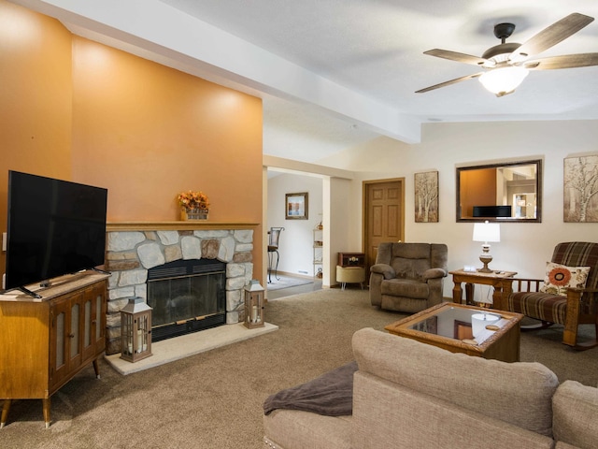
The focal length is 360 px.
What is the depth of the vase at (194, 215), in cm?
383.4
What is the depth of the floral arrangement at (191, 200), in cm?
384.0
